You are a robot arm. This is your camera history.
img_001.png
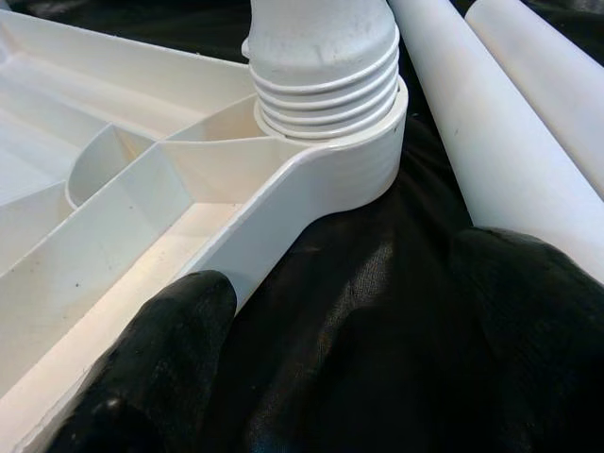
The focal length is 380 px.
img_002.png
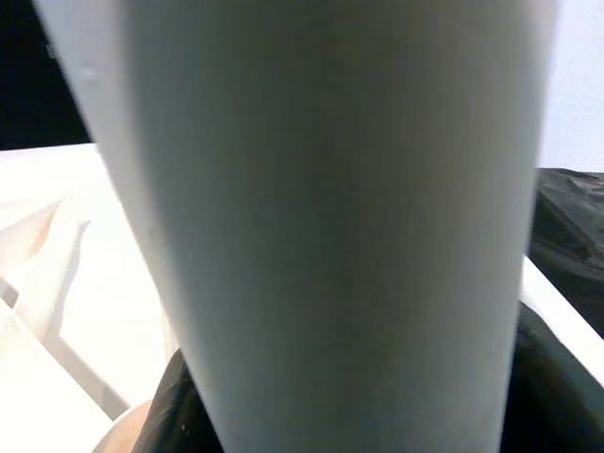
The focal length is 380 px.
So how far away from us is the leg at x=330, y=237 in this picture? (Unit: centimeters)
5 centimeters.

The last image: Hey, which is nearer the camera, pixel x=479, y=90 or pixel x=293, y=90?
Pixel x=293, y=90.

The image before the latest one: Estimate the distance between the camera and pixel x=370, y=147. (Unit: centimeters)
13 centimeters.

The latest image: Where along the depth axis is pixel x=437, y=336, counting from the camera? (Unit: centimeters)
5 centimeters.

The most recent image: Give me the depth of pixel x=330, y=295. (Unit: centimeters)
5 centimeters.

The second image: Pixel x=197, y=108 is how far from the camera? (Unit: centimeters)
5 centimeters.

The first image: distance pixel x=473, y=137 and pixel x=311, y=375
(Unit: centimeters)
9 centimeters.

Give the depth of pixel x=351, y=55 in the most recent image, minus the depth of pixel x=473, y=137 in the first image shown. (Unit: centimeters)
-9 centimeters.

